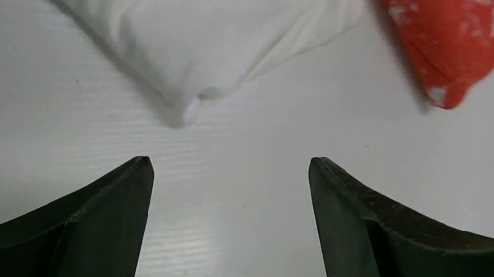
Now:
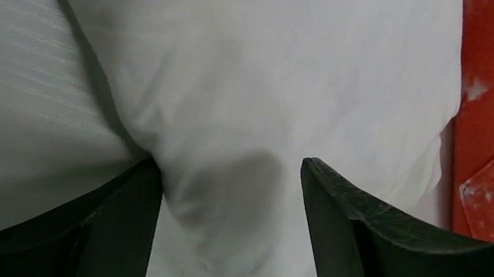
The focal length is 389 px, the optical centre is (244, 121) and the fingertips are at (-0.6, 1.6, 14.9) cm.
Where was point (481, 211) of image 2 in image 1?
[416, 23]
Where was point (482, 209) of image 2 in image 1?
[416, 21]
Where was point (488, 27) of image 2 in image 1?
out of view
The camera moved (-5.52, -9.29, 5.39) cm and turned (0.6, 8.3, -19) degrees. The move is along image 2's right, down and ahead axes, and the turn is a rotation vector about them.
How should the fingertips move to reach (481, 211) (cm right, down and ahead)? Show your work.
In image 1: (416, 23)
Lens distortion: small
Corrected for the turn = (416, 23) rotated by (-0.6, -8.3, 19) degrees = (373, 81)
Disparity in y = 81 − 211 = -130 px
Pixels from centre = 81 − 121 = -40 px
Depth = (focal length × move down − pixels from centre × move ahead) ÷ disparity = (389 × (-9.29) − (-40) × 5.39) ÷ (-130) = (-3613.81 − (-215.6)) ÷ (-130) = -3398.21 ÷ (-130) = 26.1 cm
Right of the camera ≈ 16.1 cm
Down from the camera ≈ 6.1 cm
From the fingertips = (right, down, depth) − fingertips = (16.1, 6.1, 26.1) − (-0.6, 1.6, 14.9) = (16.7, 4.5, 11.2) cm
If I closed now, would that point be between the fingertips? no
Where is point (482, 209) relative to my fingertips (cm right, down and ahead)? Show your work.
In image 1: (416, 21)
Lens distortion: small
Corrected for the turn = (416, 21) rotated by (-0.6, -8.3, 19) degrees = (374, 80)
Disparity in y = 80 − 209 = -129 px
Pixels from centre = 80 − 121 = -41 px
Depth = (focal length × move down − pixels from centre × move ahead) ÷ disparity = (389 × (-9.29) − (-41) × 5.39) ÷ (-129) = (-3613.81 − (-220.99)) ÷ (-129) = -3392.82 ÷ (-129) = 26.3 cm
Right of the camera ≈ 16.3 cm
Down from the camera ≈ 6.0 cm
From the fingertips = (right, down, depth) − fingertips = (16.3, 6.0, 26.3) − (-0.6, 1.6, 14.9) = (16.9, 4.4, 11.4) cm
If I closed now, would that point be between the fingertips? no
